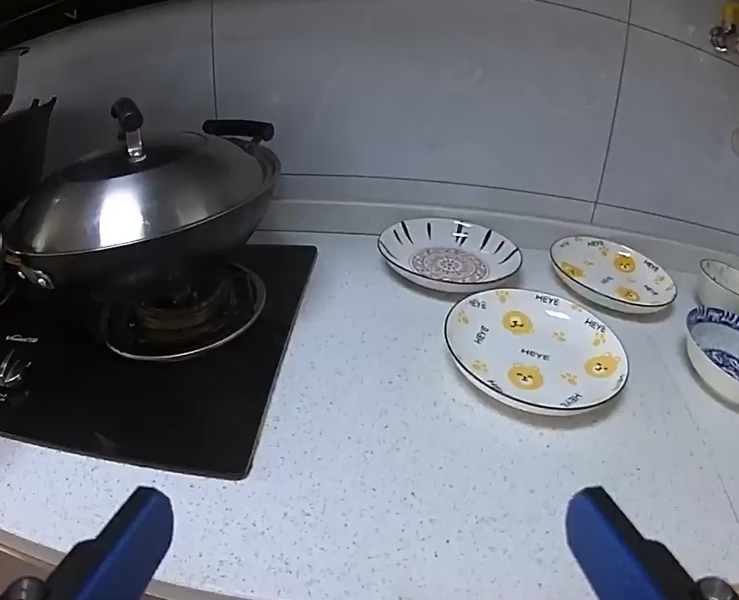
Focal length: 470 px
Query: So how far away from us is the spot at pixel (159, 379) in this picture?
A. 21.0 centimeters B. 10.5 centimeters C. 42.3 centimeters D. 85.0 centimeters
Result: C.
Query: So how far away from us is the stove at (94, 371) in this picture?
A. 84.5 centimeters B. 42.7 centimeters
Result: B.
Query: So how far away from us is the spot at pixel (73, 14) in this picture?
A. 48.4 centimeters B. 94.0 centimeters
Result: A.
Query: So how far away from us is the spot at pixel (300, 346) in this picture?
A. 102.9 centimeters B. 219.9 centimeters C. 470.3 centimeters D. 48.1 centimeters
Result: D.
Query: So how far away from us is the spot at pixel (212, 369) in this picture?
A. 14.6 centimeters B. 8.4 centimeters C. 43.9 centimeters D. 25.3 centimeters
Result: C.
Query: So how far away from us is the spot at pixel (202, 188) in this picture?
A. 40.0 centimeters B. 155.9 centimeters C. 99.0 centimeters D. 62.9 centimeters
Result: A.
